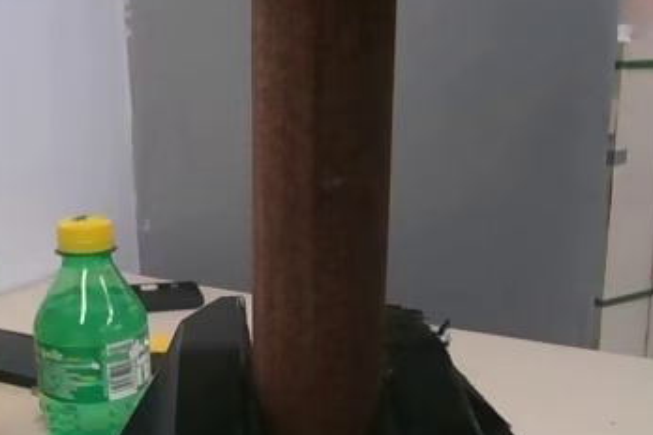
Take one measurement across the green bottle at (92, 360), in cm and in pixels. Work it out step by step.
Physical span ≈ 5.7 cm
Endpoints: (39, 365), (149, 356)
Apparent span = √((149 - 39)² + (365 - 356)²) = 110 px
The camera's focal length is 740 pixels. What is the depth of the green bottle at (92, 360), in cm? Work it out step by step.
Distance = focal length × physical span / apparent span = 740 × 5.7 / 110 = 38.3 cm
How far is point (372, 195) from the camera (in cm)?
6.5
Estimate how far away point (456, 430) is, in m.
0.066
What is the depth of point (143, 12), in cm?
89.0
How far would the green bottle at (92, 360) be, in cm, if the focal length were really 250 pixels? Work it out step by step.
Distance = focal length × physical span / apparent span = 250 × 5.7 / 110 = 13.0 cm
